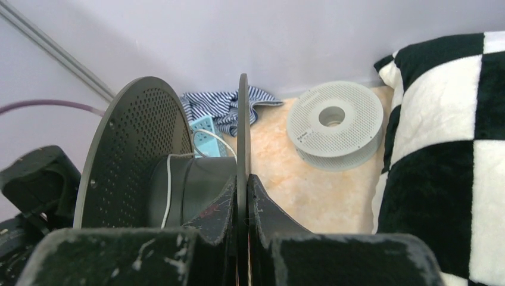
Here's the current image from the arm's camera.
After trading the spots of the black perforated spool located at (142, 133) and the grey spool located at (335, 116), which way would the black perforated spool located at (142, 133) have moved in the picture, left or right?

Right.

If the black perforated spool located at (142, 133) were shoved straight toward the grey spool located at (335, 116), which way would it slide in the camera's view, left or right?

Right.

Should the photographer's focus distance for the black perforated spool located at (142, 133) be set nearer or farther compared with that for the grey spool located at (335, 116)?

Nearer.

